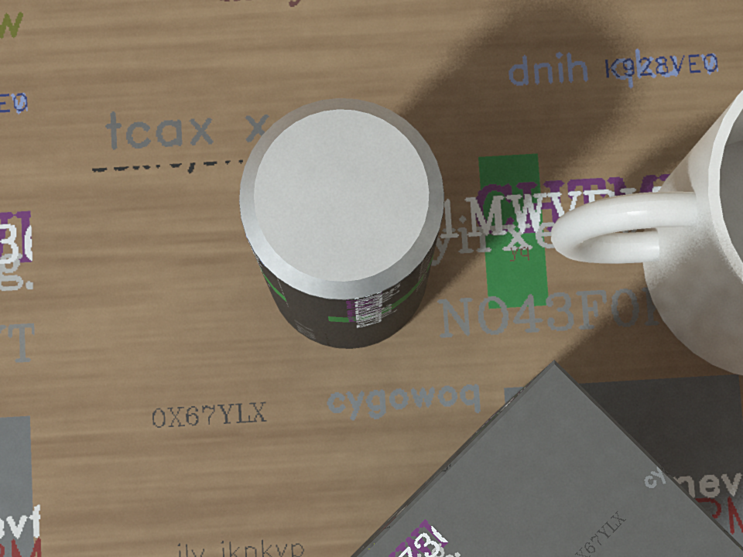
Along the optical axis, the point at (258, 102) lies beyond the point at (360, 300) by five inches.
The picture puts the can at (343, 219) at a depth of seventeen inches.
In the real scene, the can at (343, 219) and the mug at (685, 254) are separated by five inches, point to point.
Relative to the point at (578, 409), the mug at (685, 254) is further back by five inches.
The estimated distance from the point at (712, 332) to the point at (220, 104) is seven inches.
